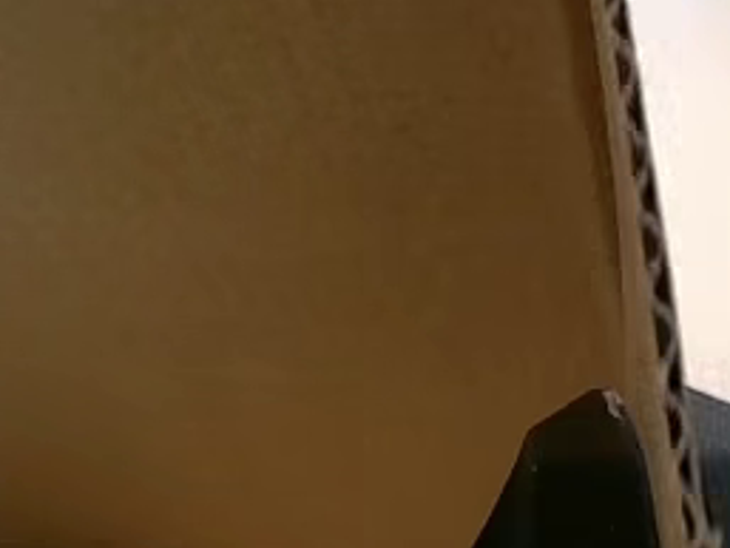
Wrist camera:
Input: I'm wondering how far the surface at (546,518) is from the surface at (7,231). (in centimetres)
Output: around 9.4 centimetres
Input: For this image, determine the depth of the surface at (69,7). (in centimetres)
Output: around 10.4 centimetres
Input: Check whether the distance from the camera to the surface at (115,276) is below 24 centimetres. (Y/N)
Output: Y
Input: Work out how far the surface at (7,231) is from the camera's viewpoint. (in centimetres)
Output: around 14.4 centimetres
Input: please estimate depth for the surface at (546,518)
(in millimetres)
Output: around 69 millimetres
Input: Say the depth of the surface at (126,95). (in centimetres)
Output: around 11.2 centimetres
